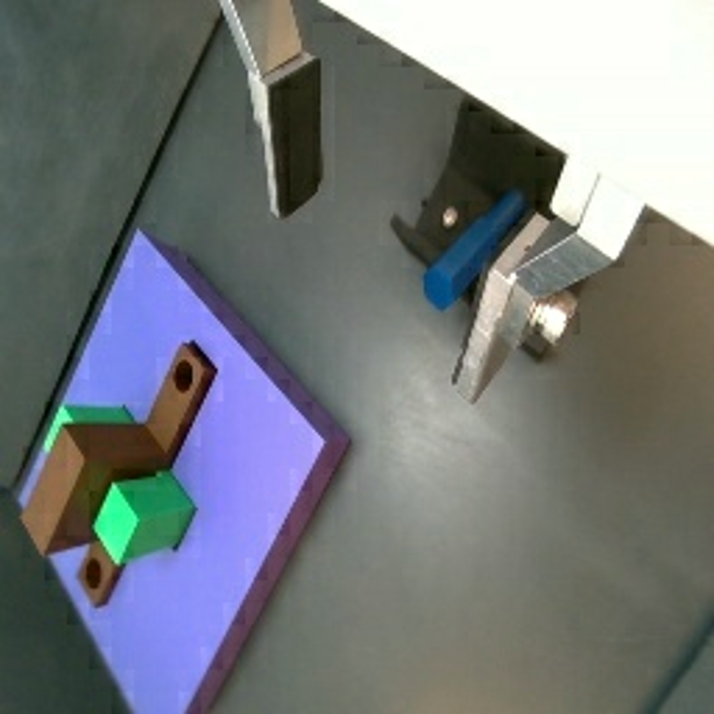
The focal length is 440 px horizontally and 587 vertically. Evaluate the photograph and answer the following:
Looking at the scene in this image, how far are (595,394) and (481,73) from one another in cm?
26.7

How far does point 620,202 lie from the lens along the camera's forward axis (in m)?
0.08

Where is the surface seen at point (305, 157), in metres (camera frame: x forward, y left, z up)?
(0.128, 0.013, 0.045)

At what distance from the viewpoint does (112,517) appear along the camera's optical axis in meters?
0.30

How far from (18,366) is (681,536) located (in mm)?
599

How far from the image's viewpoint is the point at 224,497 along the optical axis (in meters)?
0.33

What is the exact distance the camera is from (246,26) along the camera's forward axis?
0.11 m

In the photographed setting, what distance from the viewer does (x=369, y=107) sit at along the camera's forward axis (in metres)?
0.37

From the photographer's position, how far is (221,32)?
1.444ft

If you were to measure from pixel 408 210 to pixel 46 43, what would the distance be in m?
0.35

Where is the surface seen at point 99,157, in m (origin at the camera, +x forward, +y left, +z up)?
(0.435, 0.251, 0.153)

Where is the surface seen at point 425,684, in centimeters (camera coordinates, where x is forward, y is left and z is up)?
(31.8, -5.6, -17.9)

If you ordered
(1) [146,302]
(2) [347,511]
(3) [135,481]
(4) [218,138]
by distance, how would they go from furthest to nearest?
(4) [218,138] > (1) [146,302] > (2) [347,511] > (3) [135,481]

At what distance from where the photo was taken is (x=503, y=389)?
315 mm

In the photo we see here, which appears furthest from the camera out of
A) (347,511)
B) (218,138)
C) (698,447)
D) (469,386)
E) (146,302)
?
(218,138)

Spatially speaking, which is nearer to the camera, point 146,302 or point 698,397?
point 698,397

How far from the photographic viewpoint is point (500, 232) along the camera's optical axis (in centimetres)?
28.9

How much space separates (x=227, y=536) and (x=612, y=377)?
285 millimetres

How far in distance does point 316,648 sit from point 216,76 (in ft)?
1.36

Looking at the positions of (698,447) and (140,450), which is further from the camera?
(140,450)

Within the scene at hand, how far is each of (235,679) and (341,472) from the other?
0.17 meters

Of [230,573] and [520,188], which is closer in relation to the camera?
[520,188]

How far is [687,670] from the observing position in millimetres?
260
